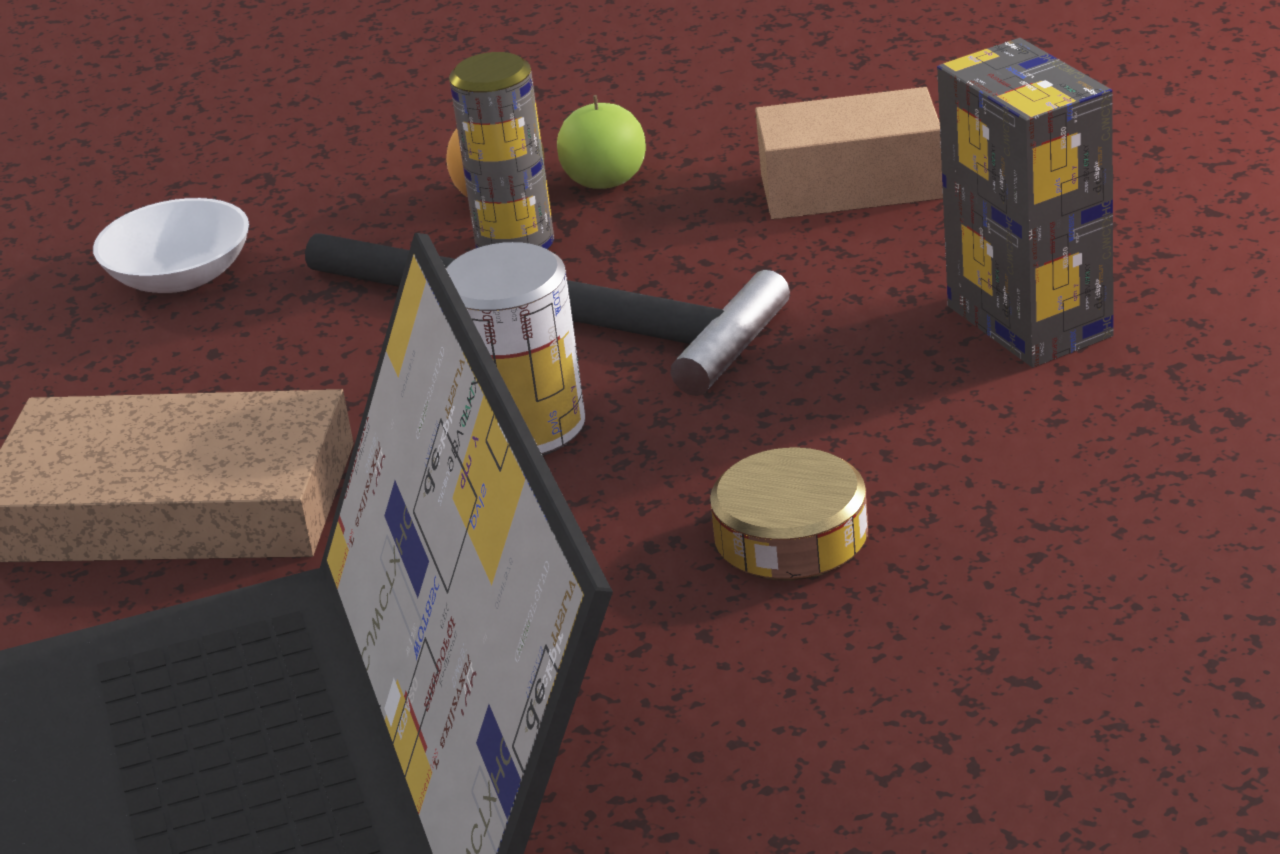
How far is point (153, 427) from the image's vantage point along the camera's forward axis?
5.056 ft

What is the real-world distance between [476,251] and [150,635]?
29.8cm

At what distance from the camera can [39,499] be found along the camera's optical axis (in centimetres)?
148.9

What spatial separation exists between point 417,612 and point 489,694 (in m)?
0.116

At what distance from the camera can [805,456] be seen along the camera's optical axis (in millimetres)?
1455

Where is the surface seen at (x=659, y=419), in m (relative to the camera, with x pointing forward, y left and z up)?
(1.566, -0.012, 0.004)

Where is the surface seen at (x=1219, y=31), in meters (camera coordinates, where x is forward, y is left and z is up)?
(1.927, -0.426, 0.291)

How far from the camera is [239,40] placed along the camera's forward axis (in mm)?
2095

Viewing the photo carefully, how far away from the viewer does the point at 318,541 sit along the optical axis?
1496 millimetres

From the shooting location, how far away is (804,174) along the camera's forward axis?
1.740 meters

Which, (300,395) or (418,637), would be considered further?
(300,395)

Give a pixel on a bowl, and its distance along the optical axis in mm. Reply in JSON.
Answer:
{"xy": [172, 244], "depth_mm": 1802}

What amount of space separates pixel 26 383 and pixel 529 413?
36.4 centimetres

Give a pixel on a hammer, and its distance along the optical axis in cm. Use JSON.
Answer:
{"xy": [607, 307], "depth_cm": 164.3}

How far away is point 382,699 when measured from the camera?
1.328 m

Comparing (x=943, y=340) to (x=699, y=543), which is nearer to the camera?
(x=699, y=543)

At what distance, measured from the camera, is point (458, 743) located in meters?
1.219

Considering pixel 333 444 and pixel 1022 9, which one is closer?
pixel 333 444

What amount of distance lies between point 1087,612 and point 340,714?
0.392m
